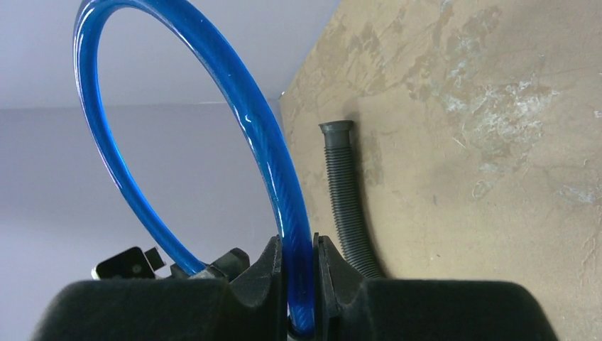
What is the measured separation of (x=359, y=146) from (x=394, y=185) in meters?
0.099

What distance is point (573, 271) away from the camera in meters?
0.231

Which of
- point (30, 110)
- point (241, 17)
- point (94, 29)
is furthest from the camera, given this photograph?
point (30, 110)

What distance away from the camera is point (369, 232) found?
493mm

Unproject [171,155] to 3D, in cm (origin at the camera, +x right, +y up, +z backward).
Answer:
(-33.0, 4.6, -75.0)

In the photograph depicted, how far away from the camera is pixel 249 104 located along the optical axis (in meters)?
0.103

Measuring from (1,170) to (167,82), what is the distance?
382mm

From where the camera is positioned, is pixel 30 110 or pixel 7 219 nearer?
pixel 7 219

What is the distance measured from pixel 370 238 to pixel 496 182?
24.1 centimetres

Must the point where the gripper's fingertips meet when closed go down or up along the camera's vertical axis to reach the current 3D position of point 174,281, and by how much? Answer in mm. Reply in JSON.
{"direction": "up", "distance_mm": 24}

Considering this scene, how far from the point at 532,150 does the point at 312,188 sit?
1.567 ft

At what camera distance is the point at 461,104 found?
305 millimetres

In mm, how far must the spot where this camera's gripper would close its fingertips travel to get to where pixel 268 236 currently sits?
663

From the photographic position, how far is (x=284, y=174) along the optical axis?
0.358 ft

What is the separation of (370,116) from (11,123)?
2.458 ft

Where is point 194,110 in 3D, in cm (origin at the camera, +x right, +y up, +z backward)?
(-28.8, 16.3, -78.9)

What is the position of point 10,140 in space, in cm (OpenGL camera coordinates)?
(-62.6, 7.2, -64.4)

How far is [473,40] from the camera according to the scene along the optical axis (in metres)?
0.283

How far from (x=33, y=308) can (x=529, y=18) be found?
90.1 cm

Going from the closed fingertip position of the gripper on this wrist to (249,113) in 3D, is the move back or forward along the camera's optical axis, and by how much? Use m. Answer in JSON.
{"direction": "back", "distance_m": 0.042}

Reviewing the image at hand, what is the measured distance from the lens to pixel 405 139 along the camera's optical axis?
38.7 centimetres

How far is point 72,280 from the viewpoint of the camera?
63.9cm

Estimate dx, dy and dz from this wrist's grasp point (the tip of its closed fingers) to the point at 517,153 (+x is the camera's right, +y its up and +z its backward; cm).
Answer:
(18.1, 5.3, -11.3)

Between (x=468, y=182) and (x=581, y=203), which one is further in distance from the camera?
(x=468, y=182)

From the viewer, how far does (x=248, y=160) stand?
81.2 centimetres

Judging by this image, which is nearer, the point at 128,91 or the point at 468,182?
the point at 468,182

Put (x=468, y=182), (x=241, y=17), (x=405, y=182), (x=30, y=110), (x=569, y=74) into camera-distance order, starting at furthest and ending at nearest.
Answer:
(x=30, y=110) → (x=241, y=17) → (x=405, y=182) → (x=468, y=182) → (x=569, y=74)
